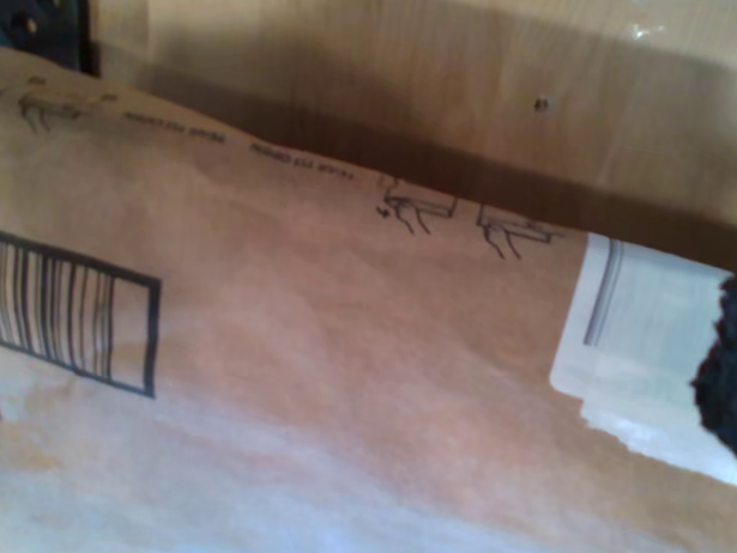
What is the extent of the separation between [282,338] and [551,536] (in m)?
0.083

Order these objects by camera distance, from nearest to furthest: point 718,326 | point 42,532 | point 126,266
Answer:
point 718,326 < point 126,266 < point 42,532

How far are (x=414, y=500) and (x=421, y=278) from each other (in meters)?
0.060

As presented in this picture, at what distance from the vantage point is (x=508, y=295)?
0.545 feet

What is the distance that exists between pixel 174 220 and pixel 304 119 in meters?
0.098

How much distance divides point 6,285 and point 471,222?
0.125m

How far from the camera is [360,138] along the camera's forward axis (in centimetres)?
26.2

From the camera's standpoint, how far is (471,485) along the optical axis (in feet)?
0.591

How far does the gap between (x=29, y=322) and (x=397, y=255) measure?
10.5 cm

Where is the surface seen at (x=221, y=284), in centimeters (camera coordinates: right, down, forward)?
(-3.7, 0.2, 18.1)

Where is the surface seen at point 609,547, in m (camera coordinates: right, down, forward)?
(0.059, 0.066, 0.179)

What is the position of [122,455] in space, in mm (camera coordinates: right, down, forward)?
(-74, 54, 221)

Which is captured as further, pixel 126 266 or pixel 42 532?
pixel 42 532

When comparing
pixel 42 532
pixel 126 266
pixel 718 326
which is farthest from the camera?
pixel 42 532

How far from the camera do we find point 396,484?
18.7cm

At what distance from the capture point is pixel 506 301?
16.6cm

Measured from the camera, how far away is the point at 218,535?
0.229 m

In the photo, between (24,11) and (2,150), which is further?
(24,11)

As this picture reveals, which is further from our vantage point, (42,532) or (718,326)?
(42,532)

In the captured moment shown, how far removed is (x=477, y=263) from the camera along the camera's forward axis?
0.168m

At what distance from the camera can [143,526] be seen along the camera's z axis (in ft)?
0.800

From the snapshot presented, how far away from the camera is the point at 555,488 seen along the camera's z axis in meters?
0.175
